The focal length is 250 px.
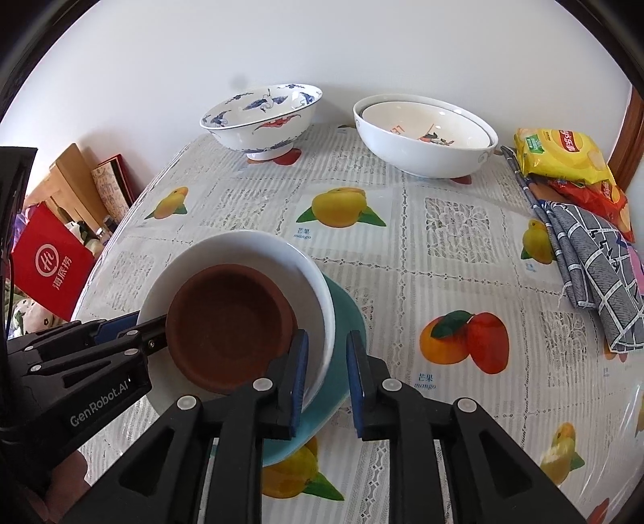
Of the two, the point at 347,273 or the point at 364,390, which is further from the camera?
the point at 347,273

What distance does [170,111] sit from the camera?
1.231 ft

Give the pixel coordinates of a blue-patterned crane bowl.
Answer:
(261, 117)

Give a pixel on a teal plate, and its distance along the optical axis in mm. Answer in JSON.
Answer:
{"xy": [346, 323], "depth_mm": 139}

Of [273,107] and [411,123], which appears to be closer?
[411,123]

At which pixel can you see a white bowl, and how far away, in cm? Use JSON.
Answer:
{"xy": [281, 258], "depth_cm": 14.2}

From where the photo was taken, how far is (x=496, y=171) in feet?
0.965

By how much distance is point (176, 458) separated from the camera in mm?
42

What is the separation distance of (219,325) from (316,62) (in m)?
0.418

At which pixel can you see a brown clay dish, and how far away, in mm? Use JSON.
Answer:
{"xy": [229, 327], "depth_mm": 131}

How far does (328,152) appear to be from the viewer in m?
0.327

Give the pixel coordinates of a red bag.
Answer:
(52, 266)

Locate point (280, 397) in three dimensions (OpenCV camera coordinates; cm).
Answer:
(-1.5, 4.0, 7.4)

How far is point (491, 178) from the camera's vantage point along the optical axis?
0.284 metres

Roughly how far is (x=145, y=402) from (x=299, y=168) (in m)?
0.324

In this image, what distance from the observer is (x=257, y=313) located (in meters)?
0.134

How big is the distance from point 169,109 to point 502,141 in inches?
27.05

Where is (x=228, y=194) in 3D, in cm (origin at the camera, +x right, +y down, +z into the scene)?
(-12.8, -10.4, 29.0)

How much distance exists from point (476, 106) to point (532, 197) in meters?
0.192

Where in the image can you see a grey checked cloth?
[595, 274]

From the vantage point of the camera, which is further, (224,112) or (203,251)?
(224,112)

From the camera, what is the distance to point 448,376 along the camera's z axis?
16.0 centimetres

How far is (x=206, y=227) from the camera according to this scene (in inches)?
10.18
